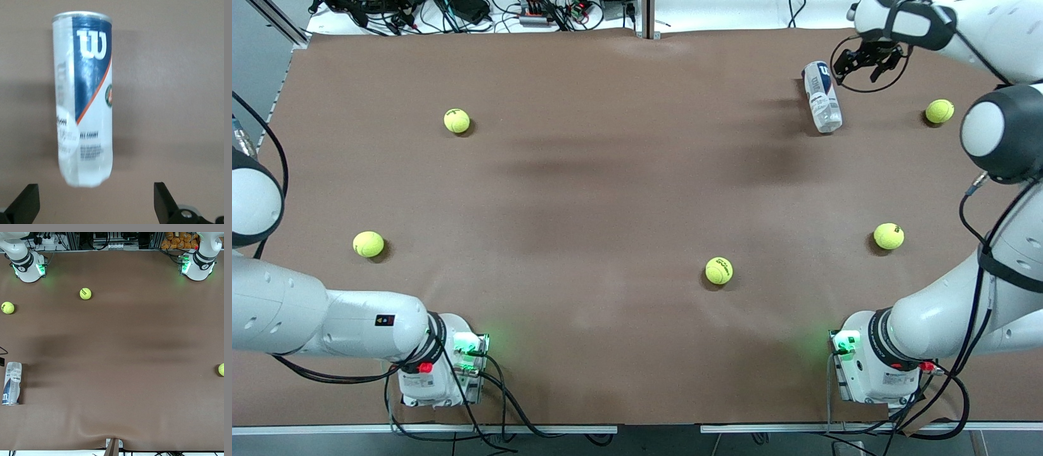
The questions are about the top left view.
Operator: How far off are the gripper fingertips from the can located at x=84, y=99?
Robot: 9.5 cm.
